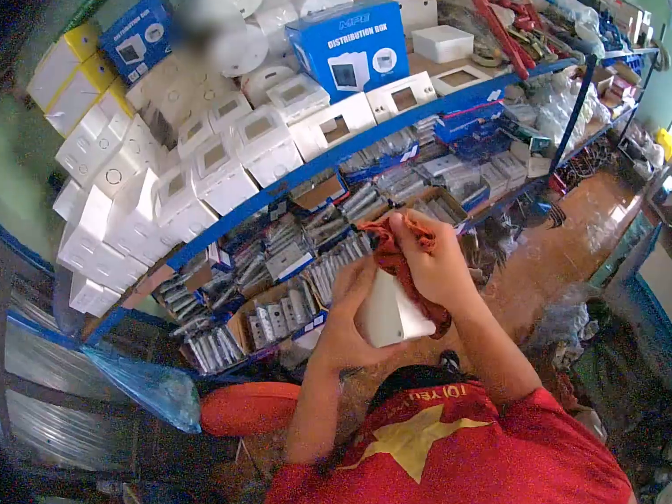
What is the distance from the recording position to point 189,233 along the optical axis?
1.185ft

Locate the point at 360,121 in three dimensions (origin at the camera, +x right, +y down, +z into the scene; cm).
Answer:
(3.2, -19.1, 36.4)

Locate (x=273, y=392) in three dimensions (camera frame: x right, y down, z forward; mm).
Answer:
(-200, 424, 740)

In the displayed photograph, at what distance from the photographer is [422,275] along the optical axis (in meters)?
0.27

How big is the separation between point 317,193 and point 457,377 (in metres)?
0.64

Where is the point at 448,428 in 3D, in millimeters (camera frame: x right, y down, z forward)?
(144, 241, 289)

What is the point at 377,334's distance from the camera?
0.976 ft

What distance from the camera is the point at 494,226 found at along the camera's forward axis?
125.2 centimetres

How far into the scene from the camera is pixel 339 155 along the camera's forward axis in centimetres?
38.4

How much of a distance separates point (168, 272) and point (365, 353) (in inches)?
29.92

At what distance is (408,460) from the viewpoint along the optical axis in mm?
235

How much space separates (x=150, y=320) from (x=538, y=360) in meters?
1.48

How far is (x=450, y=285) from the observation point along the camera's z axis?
27.1 centimetres

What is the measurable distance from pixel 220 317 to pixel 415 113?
822 millimetres

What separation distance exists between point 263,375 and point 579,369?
1.22 meters

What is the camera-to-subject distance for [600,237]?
123.6cm

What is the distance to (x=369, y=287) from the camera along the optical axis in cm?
31.1
